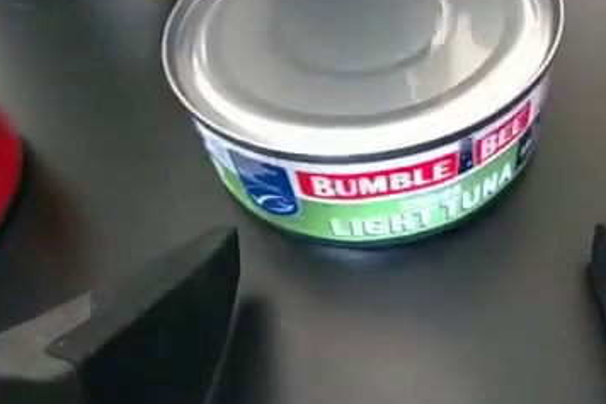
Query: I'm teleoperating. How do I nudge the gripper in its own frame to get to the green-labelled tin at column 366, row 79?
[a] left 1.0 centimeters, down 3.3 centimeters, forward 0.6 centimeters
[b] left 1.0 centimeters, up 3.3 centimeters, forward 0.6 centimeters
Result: [b]
